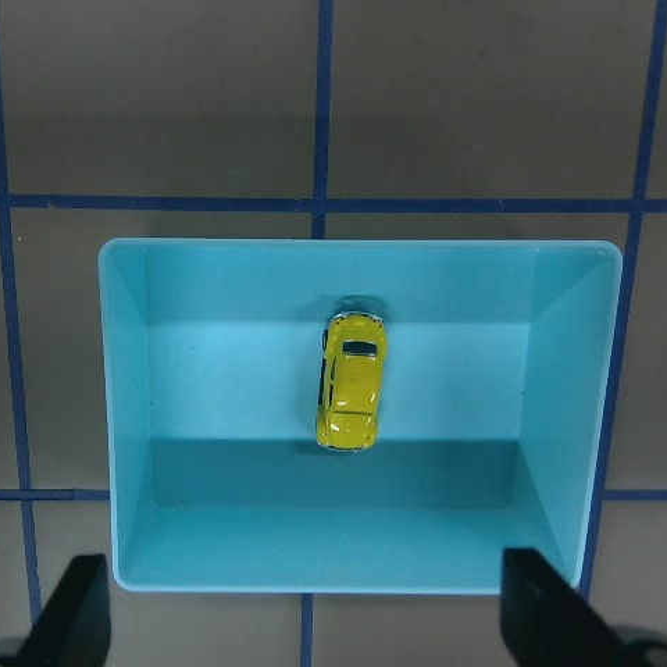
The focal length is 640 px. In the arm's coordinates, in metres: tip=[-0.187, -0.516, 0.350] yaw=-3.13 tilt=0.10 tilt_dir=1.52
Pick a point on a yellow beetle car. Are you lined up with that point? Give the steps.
Yellow beetle car: pixel (353, 341)
Going straight down, the gripper lands at: (271, 324)
Error right in the picture ≈ 0.060 m
Error up in the picture ≈ -0.010 m
Picture right, in the arm's axes = (cos(yaw), sin(yaw)) = (cos(-3.13), sin(-3.13)) = (-1.000, -0.012)
Picture up, in the arm's axes = (-sin(yaw), cos(yaw)) = (0.012, -1.000)
Move = error right × picture right + error up × picture up = 0.060 × (-1.000, -0.012) + (-0.010) × (0.012, -1.000) = (-0.060, 0.009) m
Target = tip + move = (-0.187, -0.516) + (-0.060, 0.009) = (-0.247, -0.507) m
Length of the move = √((-0.060)² + 0.009²) = 0.061 m
Lined up (within 0.02 m)? 0.061 ≥ 0.02, so no
